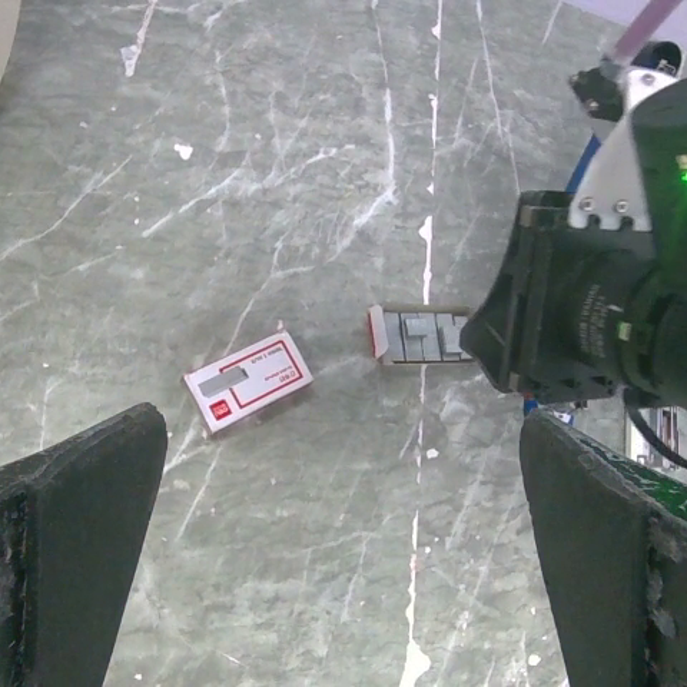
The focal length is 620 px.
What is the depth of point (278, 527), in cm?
36.0
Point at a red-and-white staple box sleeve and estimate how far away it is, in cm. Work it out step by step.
Pixel: (248, 381)
Endpoints: (198, 404), (301, 355)
Apparent size = sqrt((301 - 198)^2 + (404 - 355)^2) = 114 px
Physical size: about 6.8 cm
Depth = focal length * physical size / apparent size = 620 * 6.8 / 114 = 37.0 cm
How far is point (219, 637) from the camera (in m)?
0.333
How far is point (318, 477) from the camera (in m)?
0.376
